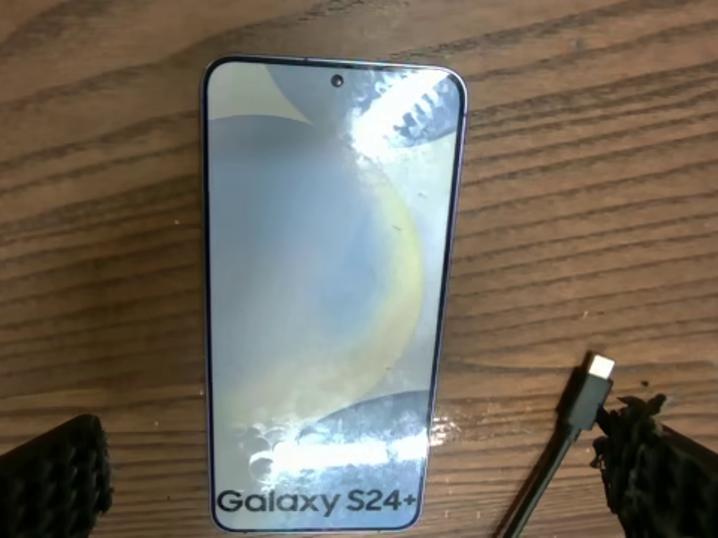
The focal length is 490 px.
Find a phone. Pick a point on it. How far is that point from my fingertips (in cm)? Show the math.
Where the fingertips would meet: pixel (337, 441), depth: about 9.5 cm
Phone: pixel (332, 133), depth: about 13.9 cm
Forward = object depth - fingertip depth = 13.9 - 9.5 = 4.4 cm
Right of the fingertips: about -0.2 cm
Down from the fingertips: about -7.3 cm
Total distance = sqrt(forward^2 + right^2 + down^2) = sqrt(4.4^2 + (-0.2)^2 + (-7.3)^2) = 8.5 cm
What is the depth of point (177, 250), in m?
0.152
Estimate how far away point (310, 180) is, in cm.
14.2
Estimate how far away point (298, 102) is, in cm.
13.6
